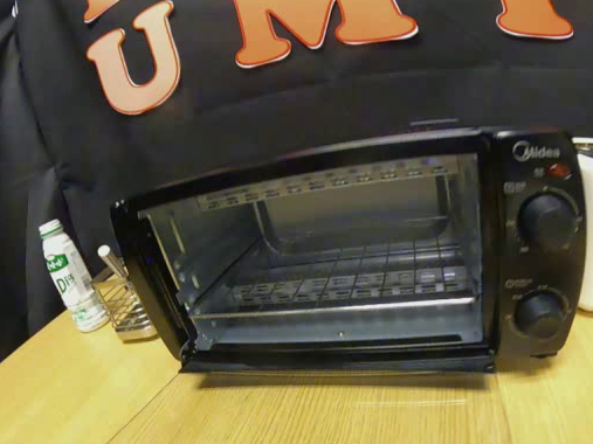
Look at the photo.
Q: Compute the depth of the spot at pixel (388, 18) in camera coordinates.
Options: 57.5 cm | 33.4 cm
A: 57.5 cm
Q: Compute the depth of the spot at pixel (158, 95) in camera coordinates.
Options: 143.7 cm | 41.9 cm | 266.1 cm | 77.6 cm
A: 77.6 cm
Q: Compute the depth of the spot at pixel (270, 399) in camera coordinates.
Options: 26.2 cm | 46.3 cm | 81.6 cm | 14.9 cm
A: 26.2 cm
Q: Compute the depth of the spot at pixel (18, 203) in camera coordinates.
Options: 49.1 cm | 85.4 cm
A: 85.4 cm
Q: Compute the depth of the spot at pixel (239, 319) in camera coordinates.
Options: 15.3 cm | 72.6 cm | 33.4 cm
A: 33.4 cm
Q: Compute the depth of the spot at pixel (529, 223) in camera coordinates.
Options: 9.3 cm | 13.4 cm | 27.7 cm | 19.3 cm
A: 19.3 cm
